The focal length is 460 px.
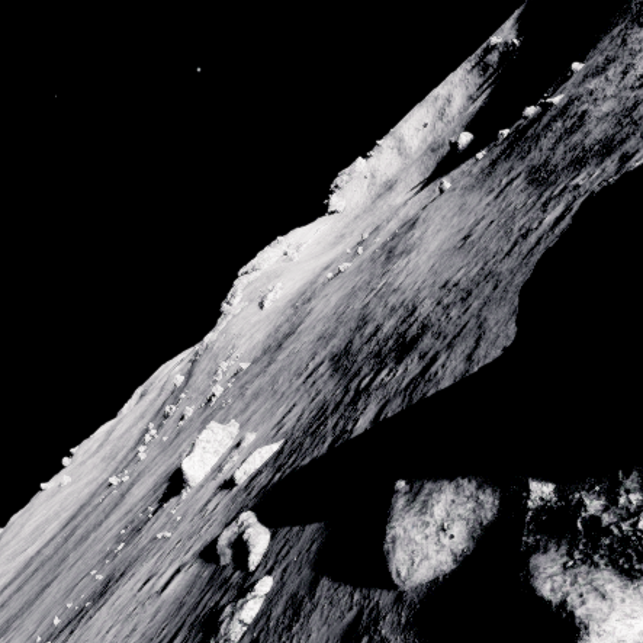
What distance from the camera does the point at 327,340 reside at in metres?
39.7

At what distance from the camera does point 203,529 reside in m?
20.7

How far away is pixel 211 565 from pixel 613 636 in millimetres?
14898

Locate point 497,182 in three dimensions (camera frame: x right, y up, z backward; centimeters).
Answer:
(1428, 1120, -4086)

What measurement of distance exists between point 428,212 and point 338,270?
2592cm

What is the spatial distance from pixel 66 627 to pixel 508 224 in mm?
32620

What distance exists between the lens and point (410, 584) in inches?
282

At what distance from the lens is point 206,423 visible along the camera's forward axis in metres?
54.0

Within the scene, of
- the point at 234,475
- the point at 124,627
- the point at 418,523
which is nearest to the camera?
the point at 418,523

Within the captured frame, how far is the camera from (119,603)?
20.3 m

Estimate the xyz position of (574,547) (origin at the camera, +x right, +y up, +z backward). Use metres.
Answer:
(2.86, -2.60, -5.25)

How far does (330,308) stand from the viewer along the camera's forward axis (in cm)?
5414

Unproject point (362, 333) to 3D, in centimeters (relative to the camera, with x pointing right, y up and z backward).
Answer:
(262, -92, -3152)

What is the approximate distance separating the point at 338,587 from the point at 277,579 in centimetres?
294

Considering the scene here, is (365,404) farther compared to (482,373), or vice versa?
(365,404)

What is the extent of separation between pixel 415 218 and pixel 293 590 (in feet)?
191

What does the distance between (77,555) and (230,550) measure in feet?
123

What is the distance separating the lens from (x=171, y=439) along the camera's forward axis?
225 feet

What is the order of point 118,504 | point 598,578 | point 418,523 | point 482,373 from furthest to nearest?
point 118,504 → point 482,373 → point 418,523 → point 598,578

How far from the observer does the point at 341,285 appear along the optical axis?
6542 cm

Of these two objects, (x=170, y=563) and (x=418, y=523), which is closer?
(x=418, y=523)

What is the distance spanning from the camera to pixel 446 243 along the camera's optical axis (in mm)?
35620

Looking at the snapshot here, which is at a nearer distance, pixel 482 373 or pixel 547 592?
pixel 547 592
